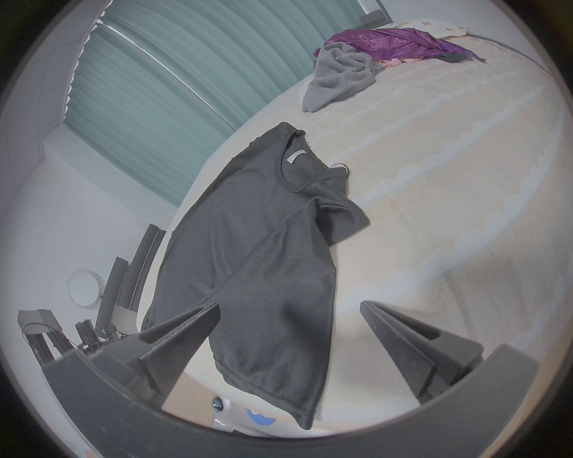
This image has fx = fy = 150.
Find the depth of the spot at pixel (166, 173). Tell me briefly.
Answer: The spot at pixel (166, 173) has a depth from the camera of 1.705 m.
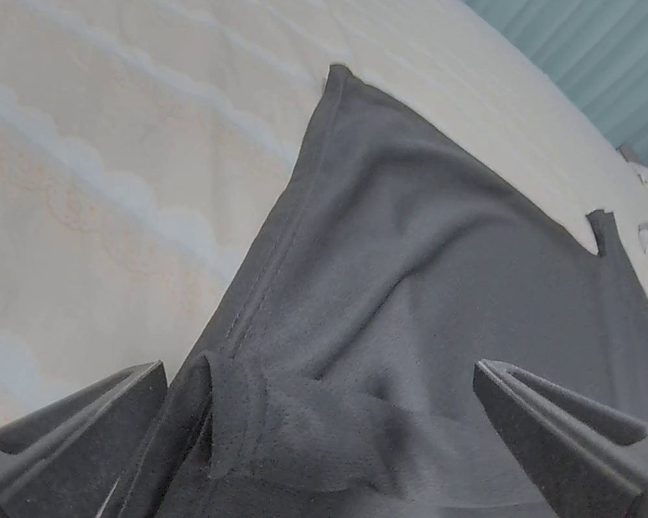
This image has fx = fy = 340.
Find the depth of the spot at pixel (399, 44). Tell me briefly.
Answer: The spot at pixel (399, 44) has a depth from the camera of 0.347 m.
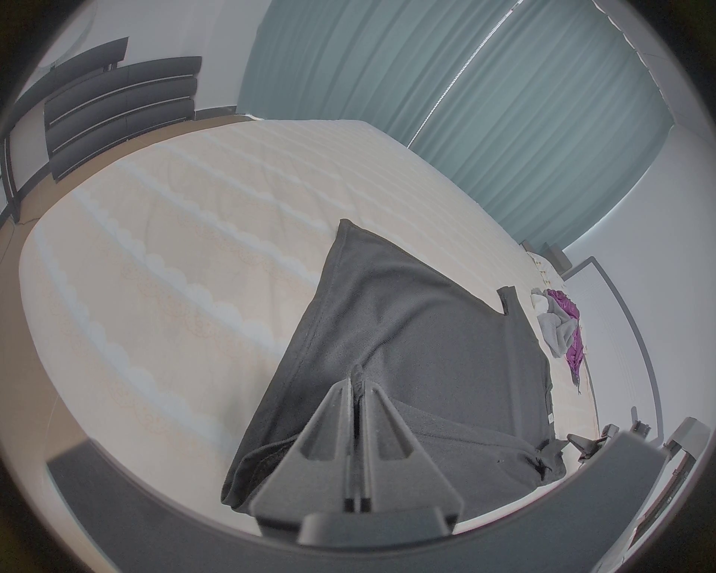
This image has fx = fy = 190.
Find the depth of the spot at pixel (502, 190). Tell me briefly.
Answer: The spot at pixel (502, 190) has a depth from the camera of 1.193 m.
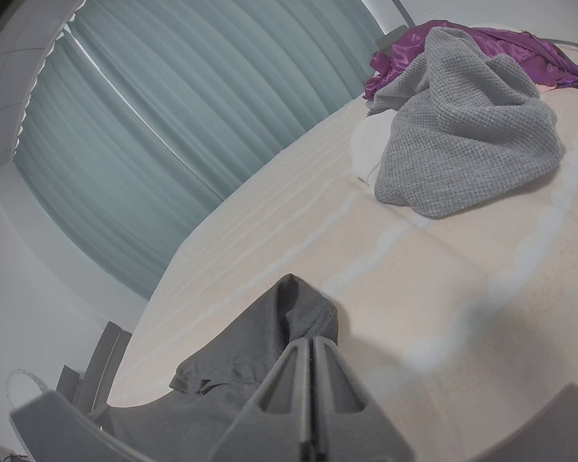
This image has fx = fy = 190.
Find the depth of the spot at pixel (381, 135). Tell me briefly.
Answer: The spot at pixel (381, 135) has a depth from the camera of 0.185 m.
